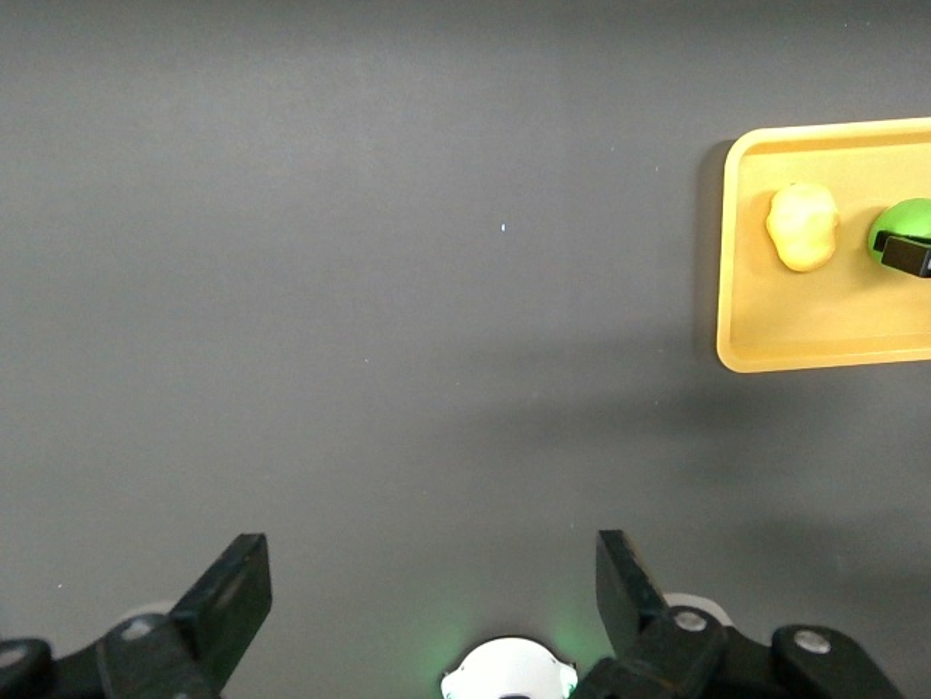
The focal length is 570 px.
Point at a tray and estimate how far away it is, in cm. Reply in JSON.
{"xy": [851, 312], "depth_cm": 65.5}
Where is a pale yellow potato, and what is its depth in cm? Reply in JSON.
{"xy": [803, 219], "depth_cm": 58.1}
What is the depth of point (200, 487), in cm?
70.3
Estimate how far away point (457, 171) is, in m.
0.611
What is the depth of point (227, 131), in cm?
59.7
